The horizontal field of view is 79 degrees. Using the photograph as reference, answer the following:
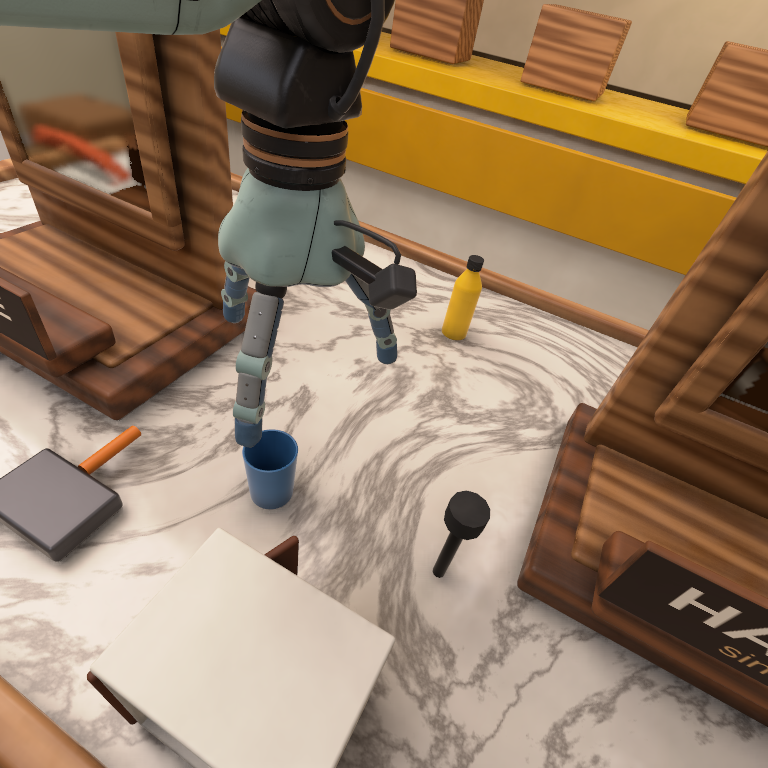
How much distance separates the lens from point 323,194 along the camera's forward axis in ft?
0.889

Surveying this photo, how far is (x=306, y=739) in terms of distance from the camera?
0.315 meters

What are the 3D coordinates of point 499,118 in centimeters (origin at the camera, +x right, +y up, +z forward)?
(54.1, 124.4, 219.1)

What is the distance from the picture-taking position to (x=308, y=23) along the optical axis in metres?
0.201

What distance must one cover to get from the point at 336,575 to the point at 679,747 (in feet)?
1.304

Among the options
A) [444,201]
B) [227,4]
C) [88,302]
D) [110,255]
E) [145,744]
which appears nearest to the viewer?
[227,4]

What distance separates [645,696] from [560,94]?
7.971 ft

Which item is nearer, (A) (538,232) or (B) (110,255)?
(B) (110,255)

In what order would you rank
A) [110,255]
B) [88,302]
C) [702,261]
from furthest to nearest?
[110,255], [88,302], [702,261]

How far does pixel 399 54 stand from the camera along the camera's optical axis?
2.334 meters

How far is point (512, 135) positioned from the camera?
2125 mm

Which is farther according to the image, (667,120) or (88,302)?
(667,120)

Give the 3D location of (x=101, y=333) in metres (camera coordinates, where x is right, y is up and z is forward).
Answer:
(-0.404, 0.072, 0.668)

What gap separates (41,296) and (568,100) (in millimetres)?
2244

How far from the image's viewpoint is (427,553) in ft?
1.961

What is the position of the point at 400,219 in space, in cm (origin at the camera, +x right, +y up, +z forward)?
(9.6, 95.7, 272.1)

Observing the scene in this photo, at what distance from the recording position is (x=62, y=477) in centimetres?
56.8

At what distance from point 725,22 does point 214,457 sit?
11.620 feet

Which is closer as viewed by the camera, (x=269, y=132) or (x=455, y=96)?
(x=269, y=132)

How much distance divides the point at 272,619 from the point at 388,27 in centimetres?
406.2

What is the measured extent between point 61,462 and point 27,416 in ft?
0.453

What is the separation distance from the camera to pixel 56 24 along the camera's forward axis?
145 millimetres

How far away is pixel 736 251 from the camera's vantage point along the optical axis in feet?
1.587
